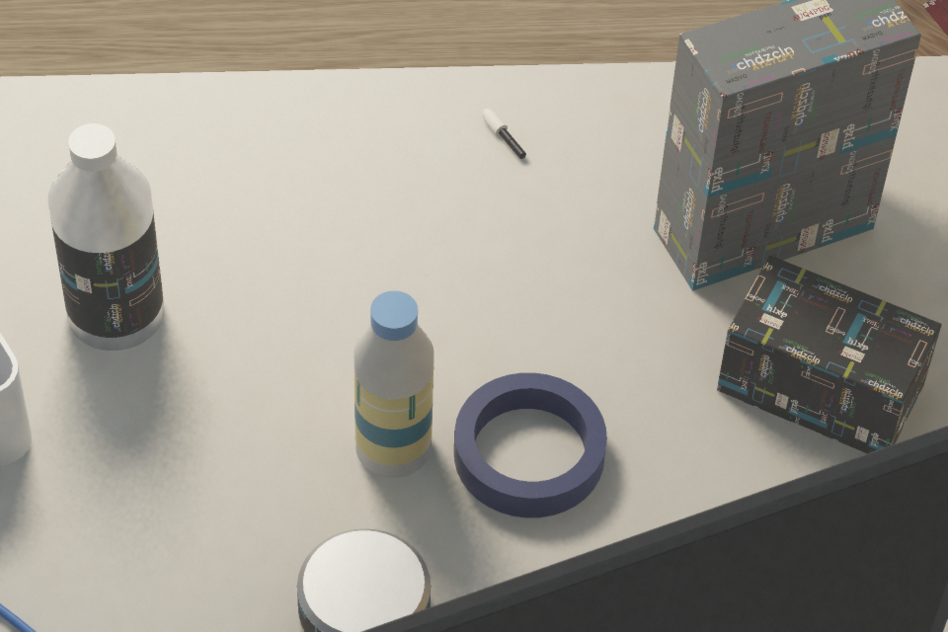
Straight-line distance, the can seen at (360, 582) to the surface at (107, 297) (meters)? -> 0.3 metres
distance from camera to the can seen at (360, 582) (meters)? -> 1.6 metres
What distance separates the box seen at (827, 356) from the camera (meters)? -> 1.6 metres
